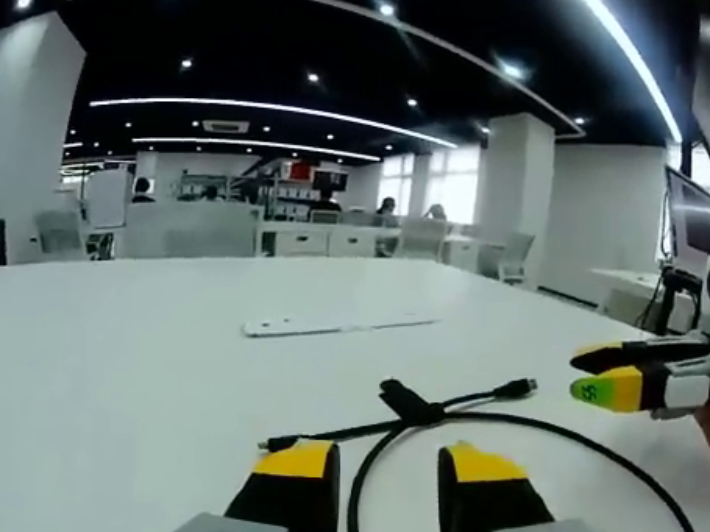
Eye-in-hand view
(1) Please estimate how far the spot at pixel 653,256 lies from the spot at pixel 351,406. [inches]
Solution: Somewhere around 194.2 inches.
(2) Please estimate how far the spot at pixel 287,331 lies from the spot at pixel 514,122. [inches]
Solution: Somewhere around 184.7 inches.
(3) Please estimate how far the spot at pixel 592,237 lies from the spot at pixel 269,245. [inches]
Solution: Somewhere around 175.6 inches.
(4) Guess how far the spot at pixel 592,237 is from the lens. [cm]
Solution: 399.1 centimeters from the camera.
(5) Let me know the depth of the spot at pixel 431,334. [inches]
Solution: About 17.7 inches.
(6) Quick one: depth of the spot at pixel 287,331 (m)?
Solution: Approximately 0.412 meters.
